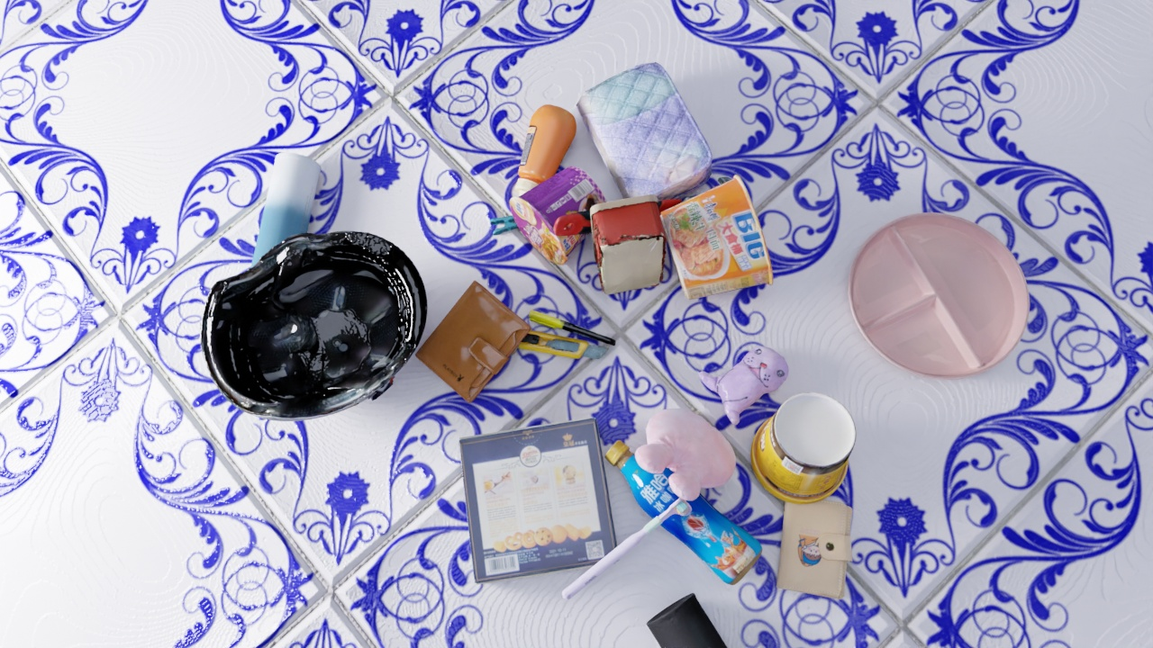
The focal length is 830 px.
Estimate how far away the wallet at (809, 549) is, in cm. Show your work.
Edges: (826, 500), (827, 597)
Real size ≈ 12.0 cm
Apparent size = √((827 − 826)² + (597 − 500)²) = 97 px
Depth = focal length × real size / apparent size = 830 × 12.0 / 97 = 102.7 cm
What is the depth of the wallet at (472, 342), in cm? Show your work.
Edges: (504, 304), (441, 379)
Real size ≈ 13.1 cm
Apparent size = √((504 − 441)² + (379 − 304)²) = 98 px
Depth = focal length × real size / apparent size = 830 × 13.1 / 98 = 110.9 cm
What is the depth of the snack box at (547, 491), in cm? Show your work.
Edges: (527, 427), (549, 572)
Real size ≈ 18.4 cm
Apparent size = √((549 − 527)² + (572 − 427)²) = 147 px
Depth = focal length × real size / apparent size = 830 × 18.4 / 147 = 103.9 cm
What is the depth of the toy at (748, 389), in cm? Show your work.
Edges: (722, 404), (785, 359)
Real size ≈ 10.0 cm
Apparent size = √((785 − 722)² + (404 − 359)²) = 77 px
Depth = focal length × real size / apparent size = 830 × 10.0 / 77 = 107.8 cm
